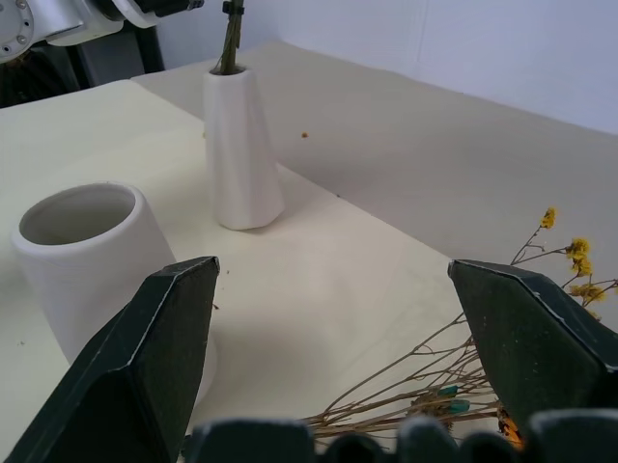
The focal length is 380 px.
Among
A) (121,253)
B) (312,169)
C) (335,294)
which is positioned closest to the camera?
(121,253)

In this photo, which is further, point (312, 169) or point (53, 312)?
point (312, 169)

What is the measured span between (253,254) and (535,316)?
30.5 centimetres

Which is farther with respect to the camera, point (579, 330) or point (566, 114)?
point (566, 114)

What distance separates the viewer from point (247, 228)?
371mm

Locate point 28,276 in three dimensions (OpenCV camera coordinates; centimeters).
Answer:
(-11.9, 1.9, 16.1)

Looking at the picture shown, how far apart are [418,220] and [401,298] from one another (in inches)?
4.49

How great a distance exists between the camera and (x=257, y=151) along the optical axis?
34.0 cm

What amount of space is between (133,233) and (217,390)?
134 millimetres

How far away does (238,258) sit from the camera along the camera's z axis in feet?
1.168

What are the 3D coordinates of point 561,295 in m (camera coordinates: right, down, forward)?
(0.048, 0.012, 0.070)

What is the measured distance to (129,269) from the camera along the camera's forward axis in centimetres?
16.9

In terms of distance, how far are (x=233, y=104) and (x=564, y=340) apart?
0.296m

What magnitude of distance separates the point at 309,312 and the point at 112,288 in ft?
0.552

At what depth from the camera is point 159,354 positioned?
6.5 cm

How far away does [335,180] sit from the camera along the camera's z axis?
0.459m

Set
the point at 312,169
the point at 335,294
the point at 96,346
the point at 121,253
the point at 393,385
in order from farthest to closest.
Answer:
1. the point at 312,169
2. the point at 335,294
3. the point at 393,385
4. the point at 121,253
5. the point at 96,346

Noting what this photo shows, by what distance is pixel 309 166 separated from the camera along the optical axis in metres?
0.481

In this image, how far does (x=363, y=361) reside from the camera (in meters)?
0.269

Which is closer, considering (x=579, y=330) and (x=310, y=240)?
(x=579, y=330)

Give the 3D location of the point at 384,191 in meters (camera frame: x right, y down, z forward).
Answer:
(0.092, -0.047, 0.441)

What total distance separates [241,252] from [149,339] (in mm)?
301

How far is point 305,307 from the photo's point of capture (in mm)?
309
